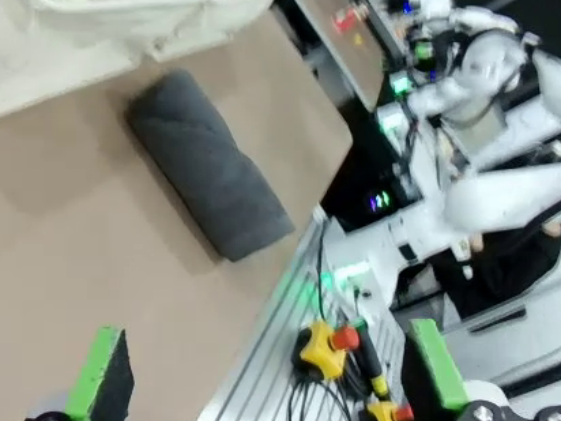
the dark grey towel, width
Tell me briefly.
The true width of the dark grey towel is 3.0 inches.

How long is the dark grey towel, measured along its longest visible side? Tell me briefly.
The longest measurement of the dark grey towel is around 7.8 inches.

